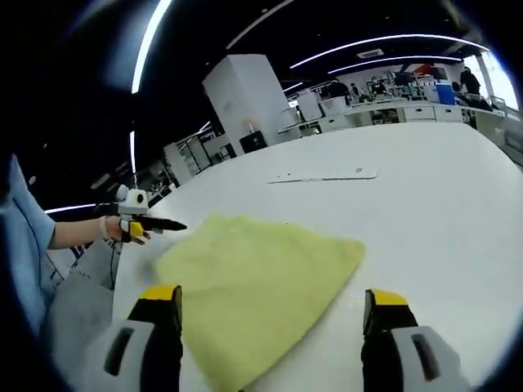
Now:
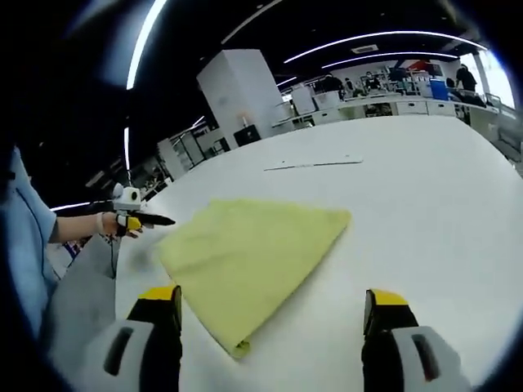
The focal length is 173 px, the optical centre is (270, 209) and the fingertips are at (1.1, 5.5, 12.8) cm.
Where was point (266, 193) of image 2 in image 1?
[270, 211]
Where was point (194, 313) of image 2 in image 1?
[190, 351]
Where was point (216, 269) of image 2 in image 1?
[214, 300]
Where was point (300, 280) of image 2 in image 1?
[307, 328]
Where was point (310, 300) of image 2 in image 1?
[319, 341]
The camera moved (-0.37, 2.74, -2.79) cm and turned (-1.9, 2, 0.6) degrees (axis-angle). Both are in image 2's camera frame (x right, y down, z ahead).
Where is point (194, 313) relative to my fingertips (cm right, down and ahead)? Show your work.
In image 1: (190, 351)
Lens distortion: too large to triangulate
Depth by eye ≈ 16.2 cm
Right of the camera ≈ -8.9 cm
Down from the camera ≈ 12.2 cm
Offset = (right, down, depth) − fingertips = (-8.9, 12.2, 16.2) − (1.1, 5.5, 12.8) = (-10.0, 6.7, 3.4) cm
Between the fingers? no
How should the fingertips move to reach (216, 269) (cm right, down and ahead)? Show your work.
In image 1: (214, 300)
Lens distortion: too large to triangulate
Depth by eye ≈ 21.7 cm
Right of the camera ≈ -7.5 cm
Down from the camera ≈ 8.1 cm
Offset = (right, down, depth) − fingertips = (-7.5, 8.1, 21.7) − (1.1, 5.5, 12.8) = (-8.6, 2.6, 8.9) cm
Between the fingers? no
